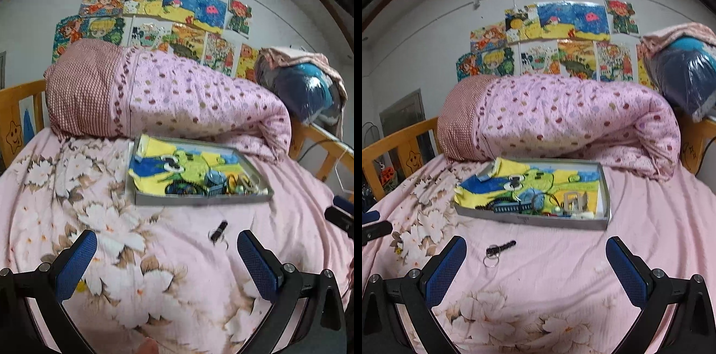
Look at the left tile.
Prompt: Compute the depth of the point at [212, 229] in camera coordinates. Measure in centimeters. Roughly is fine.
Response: About 29 cm.

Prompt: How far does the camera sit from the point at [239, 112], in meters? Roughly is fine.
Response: About 0.48 m.

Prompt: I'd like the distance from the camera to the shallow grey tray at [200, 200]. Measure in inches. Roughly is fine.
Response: About 13 in.

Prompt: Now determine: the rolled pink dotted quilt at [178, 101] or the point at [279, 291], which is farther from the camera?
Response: The rolled pink dotted quilt at [178, 101].

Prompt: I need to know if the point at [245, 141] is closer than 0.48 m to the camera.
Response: No.

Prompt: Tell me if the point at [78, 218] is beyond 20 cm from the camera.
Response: Yes.

